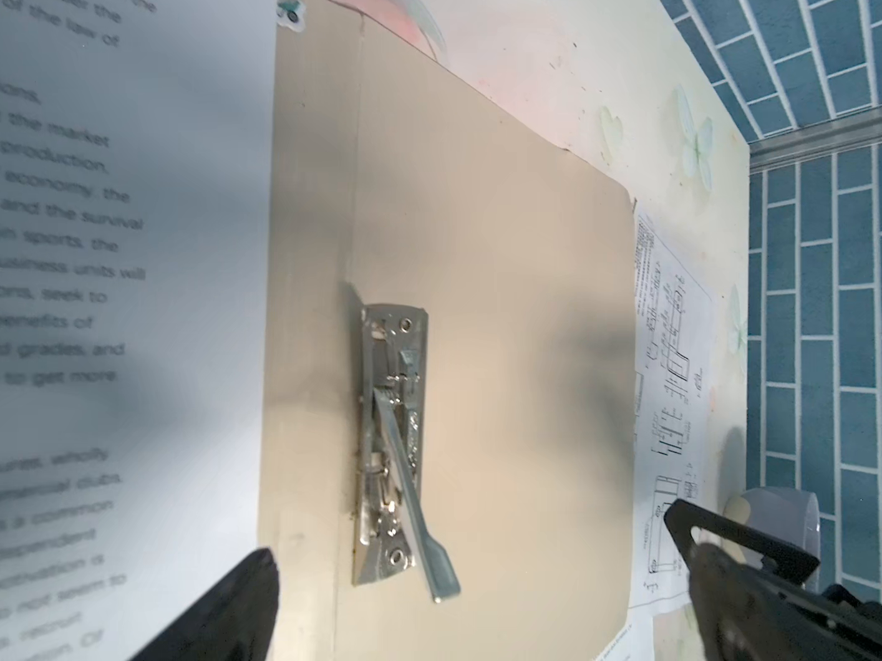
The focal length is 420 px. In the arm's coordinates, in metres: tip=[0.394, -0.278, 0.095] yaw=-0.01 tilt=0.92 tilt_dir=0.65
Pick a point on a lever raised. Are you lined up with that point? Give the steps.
Lever raised: pixel (410, 482)
Where the gripper would land if lowered straight down: (317, 481)
Offset right in the picture ~ 0.024 m
Offset up in the picture ~ -0.001 m
Picture right, in the arm's axes = (cos(yaw), sin(yaw)) = (cos(-0.01), sin(-0.01)) = (1.000, -0.010)
Picture up, in the arm's axes = (-sin(yaw), cos(yaw)) = (0.010, 1.000)
Move = offset right * picture right + offset up * picture up = 0.024 * (1.000, -0.010) + (-0.001) * (0.010, 1.000) = (0.024, -0.001) m
Target = tip + move = (0.394, -0.278) + (0.024, -0.001) = (0.418, -0.279) m
Length of the move = sqrt(0.024**2 + (-0.001)**2) = 0.024 m
Lined up (within 0.02 m)? 0.024 >= 0.02, so no
